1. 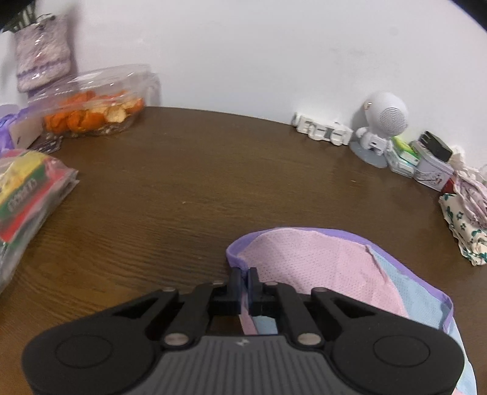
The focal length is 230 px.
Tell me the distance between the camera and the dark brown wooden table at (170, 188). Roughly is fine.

23 cm

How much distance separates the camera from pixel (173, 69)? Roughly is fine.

34 cm

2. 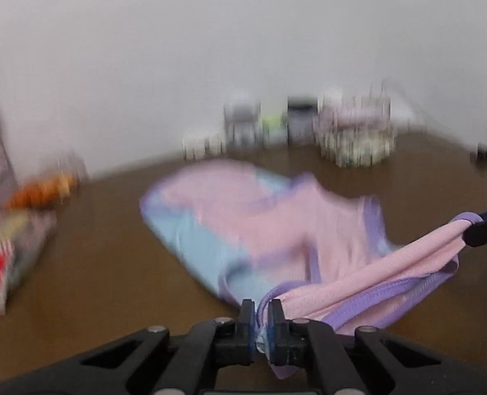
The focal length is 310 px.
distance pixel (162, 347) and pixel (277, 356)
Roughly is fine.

4 cm

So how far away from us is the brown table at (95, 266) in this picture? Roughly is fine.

38 cm

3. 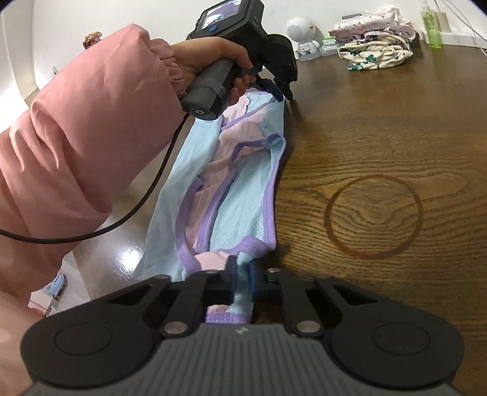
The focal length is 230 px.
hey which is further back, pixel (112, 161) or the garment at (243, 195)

the garment at (243, 195)

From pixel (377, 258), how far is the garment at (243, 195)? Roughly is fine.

15 cm

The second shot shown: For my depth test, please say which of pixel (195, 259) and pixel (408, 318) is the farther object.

pixel (195, 259)

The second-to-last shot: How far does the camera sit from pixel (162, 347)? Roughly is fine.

8 cm

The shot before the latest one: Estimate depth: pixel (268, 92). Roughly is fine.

76 cm

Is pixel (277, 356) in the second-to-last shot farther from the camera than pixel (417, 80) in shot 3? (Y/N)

N

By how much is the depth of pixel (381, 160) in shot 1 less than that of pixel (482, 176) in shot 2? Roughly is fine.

14 cm

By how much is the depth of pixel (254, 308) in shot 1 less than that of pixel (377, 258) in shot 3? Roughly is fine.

2 cm

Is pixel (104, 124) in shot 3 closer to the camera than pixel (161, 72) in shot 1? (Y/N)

Y

